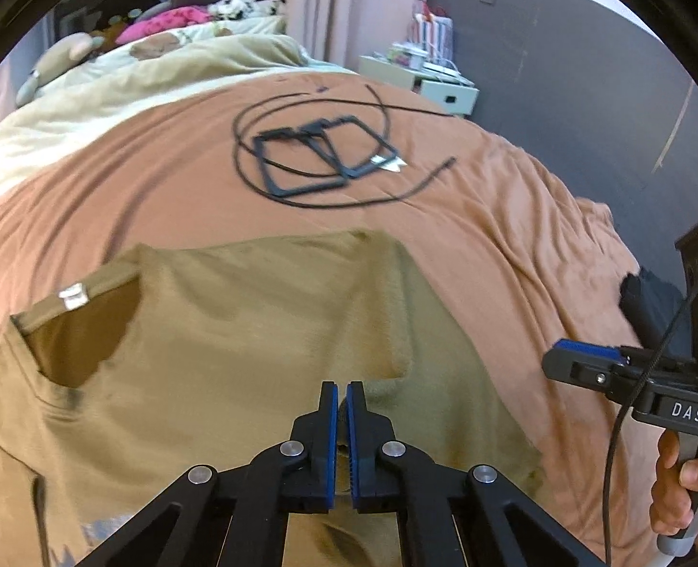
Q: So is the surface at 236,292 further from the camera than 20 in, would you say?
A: nope
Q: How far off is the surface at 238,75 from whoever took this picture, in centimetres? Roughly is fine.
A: 55 cm
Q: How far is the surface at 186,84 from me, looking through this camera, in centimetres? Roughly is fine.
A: 51 cm
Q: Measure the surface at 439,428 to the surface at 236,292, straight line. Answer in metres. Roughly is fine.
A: 0.16 m
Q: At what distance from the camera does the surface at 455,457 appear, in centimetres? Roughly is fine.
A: 14 cm
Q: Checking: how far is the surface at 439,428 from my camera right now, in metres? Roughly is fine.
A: 0.15 m
